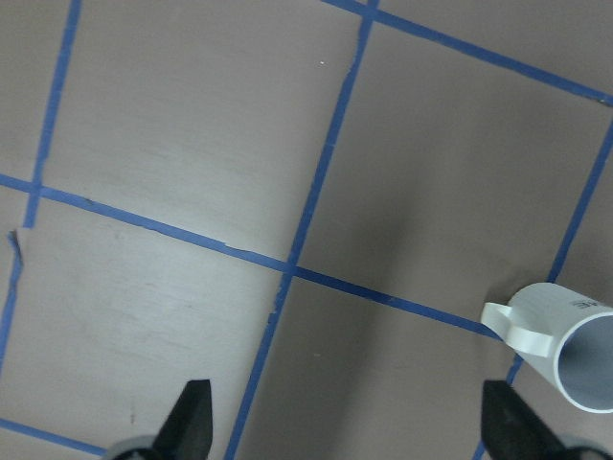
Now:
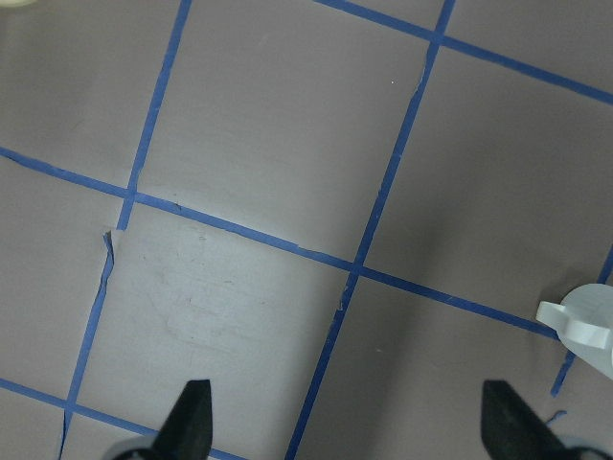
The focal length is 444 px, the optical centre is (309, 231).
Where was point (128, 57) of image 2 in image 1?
[25, 34]
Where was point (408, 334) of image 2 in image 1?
[347, 338]
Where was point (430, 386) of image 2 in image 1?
[371, 391]
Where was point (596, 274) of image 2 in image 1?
[545, 273]
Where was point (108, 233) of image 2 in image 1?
[13, 232]
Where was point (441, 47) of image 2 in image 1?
[374, 23]
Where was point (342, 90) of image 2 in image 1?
[268, 71]
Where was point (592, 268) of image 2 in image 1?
[541, 267]
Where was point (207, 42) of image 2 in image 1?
[114, 16]
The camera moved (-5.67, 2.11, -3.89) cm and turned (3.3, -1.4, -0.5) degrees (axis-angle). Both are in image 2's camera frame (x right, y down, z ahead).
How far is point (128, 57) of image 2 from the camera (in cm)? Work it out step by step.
Match in image 1: (25, 34)
Lens distortion: small
Without the rotation = (25, 34) rotated by (-3.3, 1.4, 0.5) degrees = (48, 64)
Parallax in x = 48 - 128 = -80 px
Pixels from centre = 48 - 309 = -261 px
Depth = (focal length · move right - pixels from centre · move ahead) / parallax = (444 · (-5.67) - (-261) · (-3.89)) / (-80) = (-2517.48 - 1015.29) / (-80) = -3532.77 / (-80) = 44.2 cm
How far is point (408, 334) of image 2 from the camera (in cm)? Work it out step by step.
Match in image 1: (347, 338)
Lens distortion: small
Without the rotation = (347, 338) rotated by (-3.3, 1.4, 0.5) degrees = (358, 366)
Parallax in x = 358 - 408 = -50 px
Pixels from centre = 358 - 309 = 49 px
Depth = (focal length · move right - pixels from centre · move ahead) / parallax = (444 · (-5.67) - 49 · (-3.89)) / (-50) = (-2517.48 - (-190.61)) / (-50) = -2326.87 / (-50) = 46.5 cm
